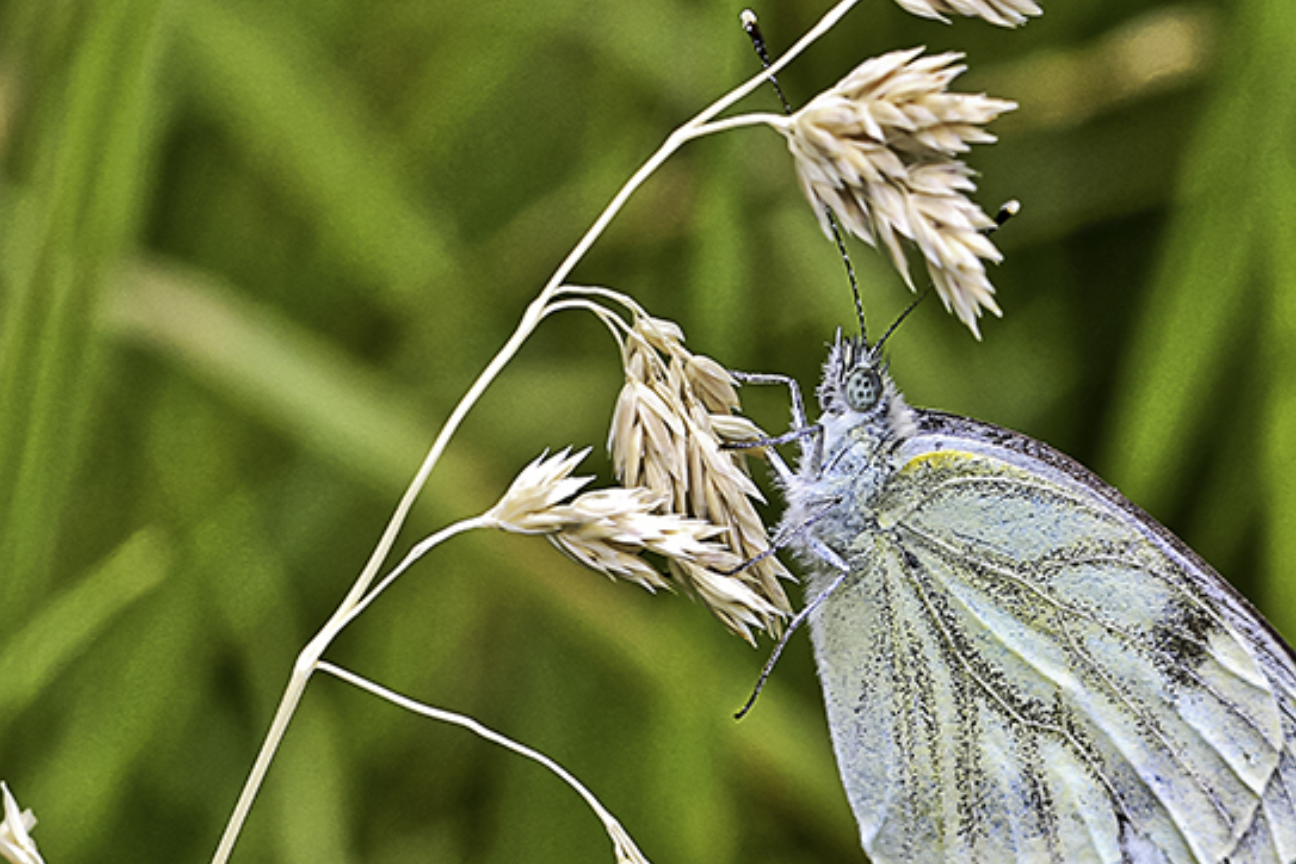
Prompt: How far is the dried grass spikelet at 695,464 from me, looking through this camera? No need to be exact.
Response: I'd say 0.08 m.

